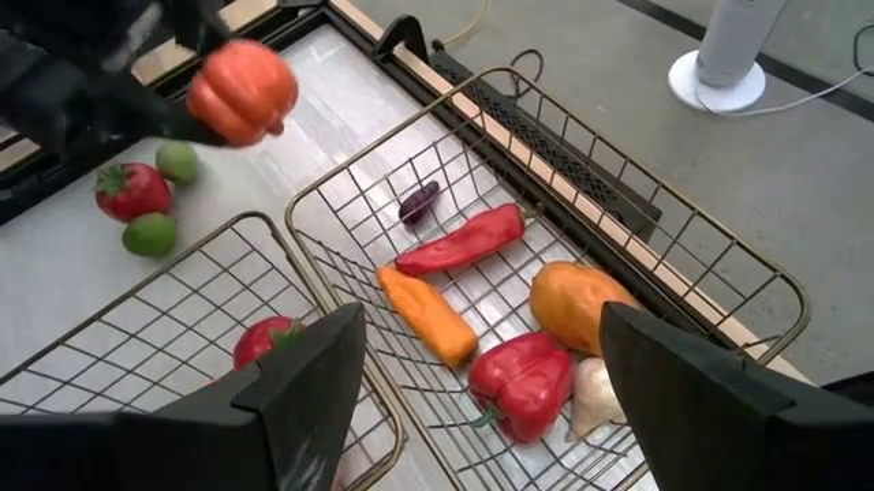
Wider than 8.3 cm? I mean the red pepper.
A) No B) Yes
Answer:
A)
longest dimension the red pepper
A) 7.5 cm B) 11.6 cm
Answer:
B)
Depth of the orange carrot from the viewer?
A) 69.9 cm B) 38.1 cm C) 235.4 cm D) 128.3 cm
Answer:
B)
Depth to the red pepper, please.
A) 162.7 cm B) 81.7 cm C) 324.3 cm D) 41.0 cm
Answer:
D)
